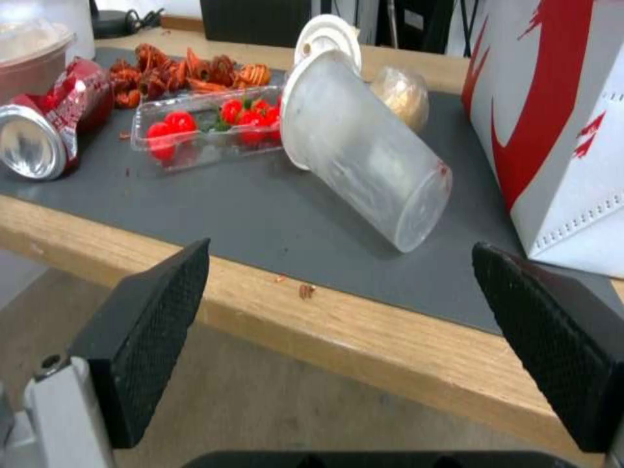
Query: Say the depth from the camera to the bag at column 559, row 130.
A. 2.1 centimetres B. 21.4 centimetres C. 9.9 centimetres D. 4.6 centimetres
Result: B
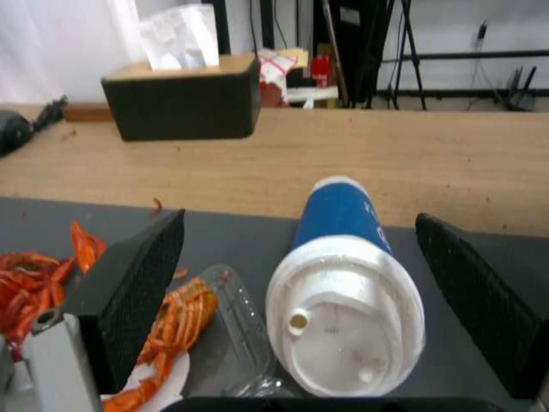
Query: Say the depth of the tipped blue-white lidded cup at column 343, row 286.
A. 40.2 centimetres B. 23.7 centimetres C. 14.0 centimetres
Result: C
